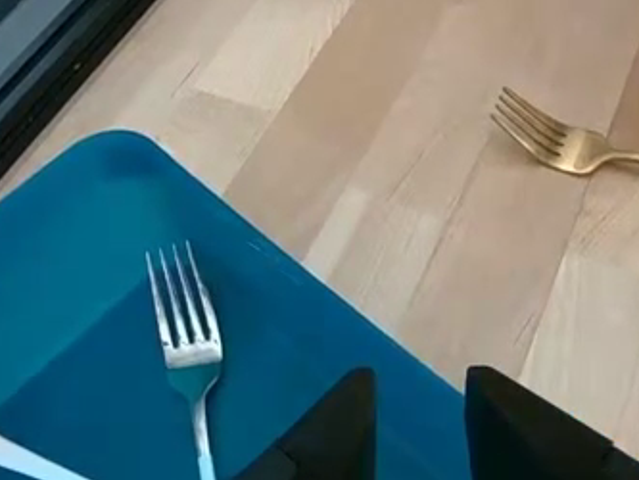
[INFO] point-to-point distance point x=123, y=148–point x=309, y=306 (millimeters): 82
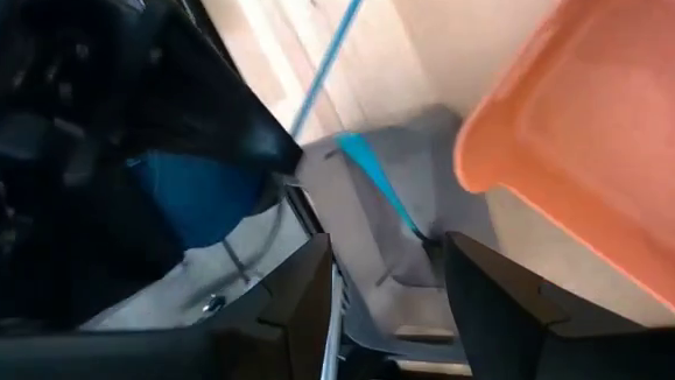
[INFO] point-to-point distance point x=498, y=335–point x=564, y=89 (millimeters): 227
